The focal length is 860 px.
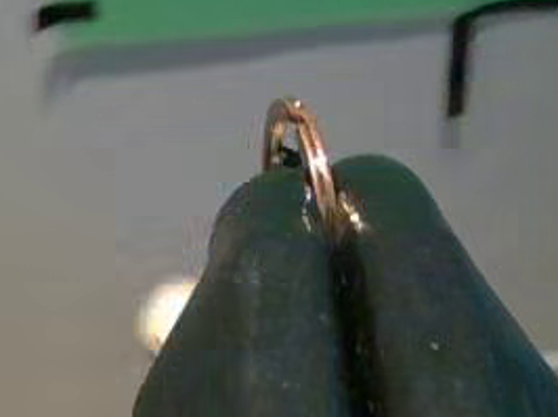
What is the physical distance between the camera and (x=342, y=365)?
6.5 cm

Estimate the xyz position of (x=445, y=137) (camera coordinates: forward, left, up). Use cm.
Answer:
(75.1, -14.8, 6.4)

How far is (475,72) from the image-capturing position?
2.335 ft

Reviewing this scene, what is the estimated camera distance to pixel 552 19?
698mm

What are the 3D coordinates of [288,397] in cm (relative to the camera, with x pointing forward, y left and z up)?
(6.0, -0.1, -1.3)

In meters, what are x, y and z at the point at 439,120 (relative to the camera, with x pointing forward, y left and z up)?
(0.736, -0.139, 0.077)

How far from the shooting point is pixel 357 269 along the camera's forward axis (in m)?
0.07

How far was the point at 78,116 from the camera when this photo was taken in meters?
0.64

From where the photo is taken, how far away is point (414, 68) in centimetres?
69.0

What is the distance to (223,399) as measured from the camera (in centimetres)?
6.0

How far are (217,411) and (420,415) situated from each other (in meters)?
0.01

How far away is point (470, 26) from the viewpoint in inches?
26.69

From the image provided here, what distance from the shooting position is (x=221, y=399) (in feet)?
0.20
